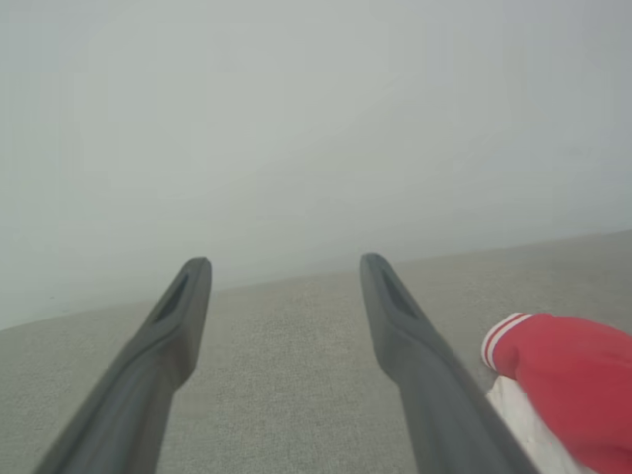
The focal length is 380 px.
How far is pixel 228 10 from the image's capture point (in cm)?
49.5

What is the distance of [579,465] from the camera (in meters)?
0.212

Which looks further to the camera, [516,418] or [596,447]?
[516,418]

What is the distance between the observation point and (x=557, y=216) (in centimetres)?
68.2

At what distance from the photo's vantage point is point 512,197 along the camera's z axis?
0.654 m

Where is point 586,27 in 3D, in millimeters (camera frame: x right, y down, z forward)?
(407, -316, 560)

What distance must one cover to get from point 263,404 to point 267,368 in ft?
0.129

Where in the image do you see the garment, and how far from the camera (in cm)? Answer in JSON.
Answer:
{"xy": [629, 405], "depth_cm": 19.7}

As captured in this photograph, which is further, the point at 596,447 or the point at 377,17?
the point at 377,17

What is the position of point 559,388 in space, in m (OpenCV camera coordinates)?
(0.149, 0.093, 0.229)

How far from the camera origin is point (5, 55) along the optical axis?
1.571 ft

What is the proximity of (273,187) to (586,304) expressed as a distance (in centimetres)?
42.6

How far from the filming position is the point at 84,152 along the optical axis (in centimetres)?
54.0

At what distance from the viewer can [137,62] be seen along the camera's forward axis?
0.505m

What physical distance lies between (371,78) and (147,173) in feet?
1.192

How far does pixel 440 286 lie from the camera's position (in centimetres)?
42.2

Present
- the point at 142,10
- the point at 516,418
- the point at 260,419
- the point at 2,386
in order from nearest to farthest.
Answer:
the point at 516,418 < the point at 260,419 < the point at 2,386 < the point at 142,10

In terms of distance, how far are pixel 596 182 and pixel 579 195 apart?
35 mm
